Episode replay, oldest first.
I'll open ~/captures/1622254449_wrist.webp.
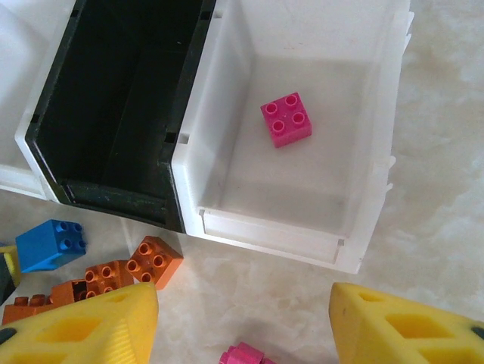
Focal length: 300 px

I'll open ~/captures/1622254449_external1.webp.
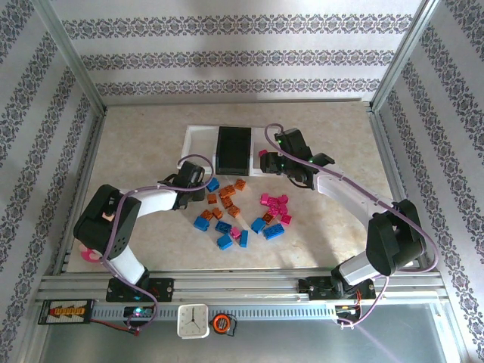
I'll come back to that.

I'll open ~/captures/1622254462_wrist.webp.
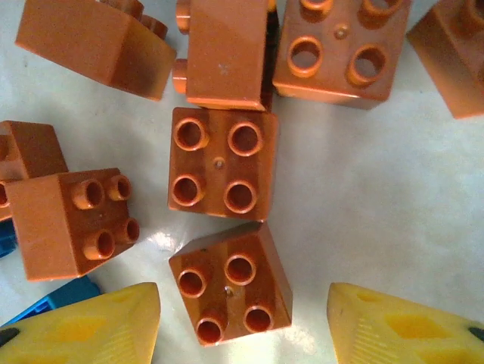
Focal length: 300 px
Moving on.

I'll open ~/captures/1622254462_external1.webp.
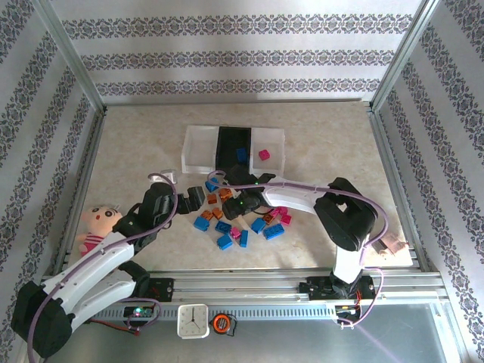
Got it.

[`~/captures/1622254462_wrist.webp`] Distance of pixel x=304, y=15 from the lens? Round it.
3 in.

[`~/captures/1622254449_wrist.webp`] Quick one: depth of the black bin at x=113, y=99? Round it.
11 in.

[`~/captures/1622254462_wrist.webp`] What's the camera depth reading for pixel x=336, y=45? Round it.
3 in.

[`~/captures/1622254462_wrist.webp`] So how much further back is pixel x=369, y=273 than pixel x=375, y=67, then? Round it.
1 in.

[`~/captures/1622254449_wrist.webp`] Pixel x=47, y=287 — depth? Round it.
11 in.

